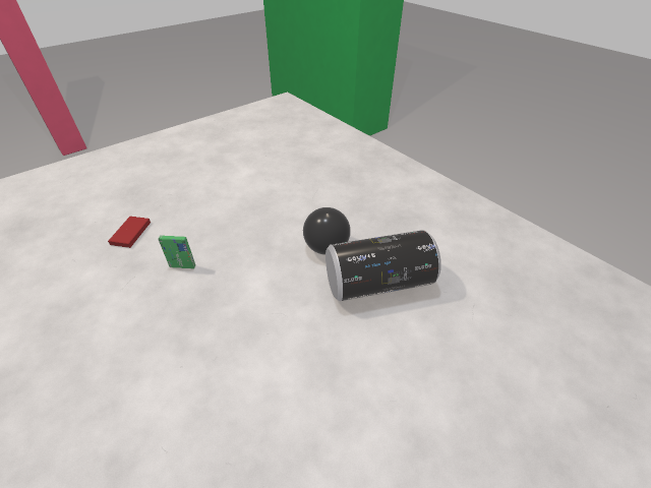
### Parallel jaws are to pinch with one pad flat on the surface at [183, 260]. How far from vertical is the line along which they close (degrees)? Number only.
90

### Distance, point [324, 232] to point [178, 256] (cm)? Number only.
18.5

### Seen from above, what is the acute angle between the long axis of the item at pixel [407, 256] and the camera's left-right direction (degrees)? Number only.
13

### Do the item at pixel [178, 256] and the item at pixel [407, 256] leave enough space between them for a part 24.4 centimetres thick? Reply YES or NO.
NO.

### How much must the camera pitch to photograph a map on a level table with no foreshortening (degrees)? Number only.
46

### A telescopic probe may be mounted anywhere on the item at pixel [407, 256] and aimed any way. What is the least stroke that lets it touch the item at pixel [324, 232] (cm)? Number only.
1.1

